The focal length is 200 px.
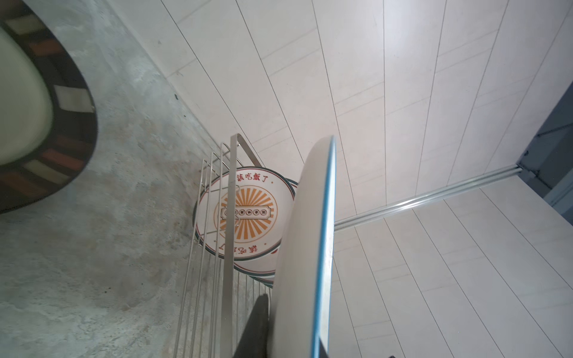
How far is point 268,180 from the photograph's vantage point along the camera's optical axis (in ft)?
1.28

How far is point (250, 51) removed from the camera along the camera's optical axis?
1.425 ft

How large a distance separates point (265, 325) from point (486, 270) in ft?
3.14

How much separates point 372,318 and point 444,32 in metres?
0.82

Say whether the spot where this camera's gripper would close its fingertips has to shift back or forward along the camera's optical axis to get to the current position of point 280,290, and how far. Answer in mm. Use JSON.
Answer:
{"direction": "back", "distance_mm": 35}

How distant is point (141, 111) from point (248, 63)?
0.25 m

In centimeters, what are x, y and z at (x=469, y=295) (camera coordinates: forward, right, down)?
(65.9, 64.0, 32.3)

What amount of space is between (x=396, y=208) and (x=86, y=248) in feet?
3.26

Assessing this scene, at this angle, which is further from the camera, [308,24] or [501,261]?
[501,261]

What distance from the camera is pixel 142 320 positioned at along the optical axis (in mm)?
226

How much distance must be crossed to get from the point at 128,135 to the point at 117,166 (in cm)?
5.6

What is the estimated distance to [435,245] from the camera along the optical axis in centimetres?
76.9

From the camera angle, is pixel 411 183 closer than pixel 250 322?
No

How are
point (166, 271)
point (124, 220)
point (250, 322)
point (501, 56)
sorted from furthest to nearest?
point (501, 56), point (166, 271), point (124, 220), point (250, 322)

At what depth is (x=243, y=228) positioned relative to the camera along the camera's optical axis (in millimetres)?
335

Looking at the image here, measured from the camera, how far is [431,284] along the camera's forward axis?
2.344 feet

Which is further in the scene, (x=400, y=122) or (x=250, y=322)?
(x=400, y=122)

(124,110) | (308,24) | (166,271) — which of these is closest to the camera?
(166,271)

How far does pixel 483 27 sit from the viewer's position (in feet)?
1.45

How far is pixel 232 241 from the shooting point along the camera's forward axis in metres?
0.25

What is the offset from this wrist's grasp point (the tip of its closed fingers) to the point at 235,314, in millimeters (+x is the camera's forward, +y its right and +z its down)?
(295, -78, 174)

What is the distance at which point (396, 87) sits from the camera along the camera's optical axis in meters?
0.52

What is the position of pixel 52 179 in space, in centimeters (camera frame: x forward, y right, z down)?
(17.1, -19.3, -0.9)

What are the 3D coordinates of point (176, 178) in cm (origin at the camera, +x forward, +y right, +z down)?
(35.5, -17.8, -2.0)

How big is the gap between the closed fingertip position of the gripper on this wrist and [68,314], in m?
0.20

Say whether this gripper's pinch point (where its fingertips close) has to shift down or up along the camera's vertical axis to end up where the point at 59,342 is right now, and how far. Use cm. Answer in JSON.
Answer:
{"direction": "down", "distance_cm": 6.4}

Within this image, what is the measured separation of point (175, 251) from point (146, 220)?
61 millimetres
